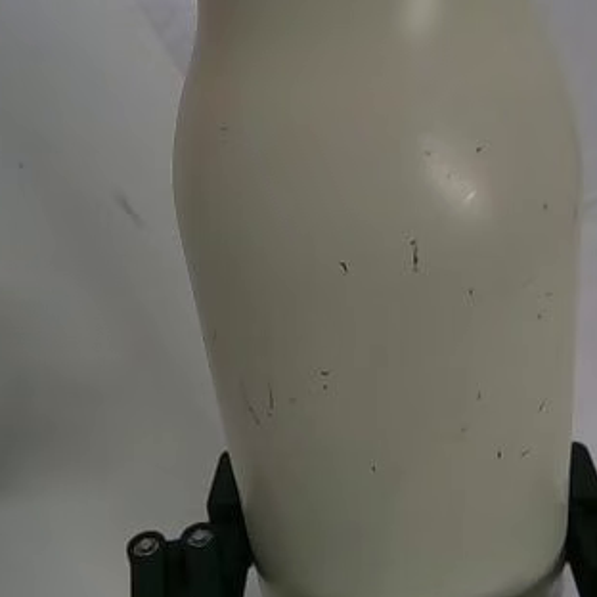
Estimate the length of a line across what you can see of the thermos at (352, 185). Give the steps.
Actual size ~ 6.5 cm
Edges: (175, 185), (580, 185)
Apparent size = 580 - 175 = 405 px
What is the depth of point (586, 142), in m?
0.507
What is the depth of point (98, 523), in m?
0.212
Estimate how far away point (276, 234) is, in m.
0.108
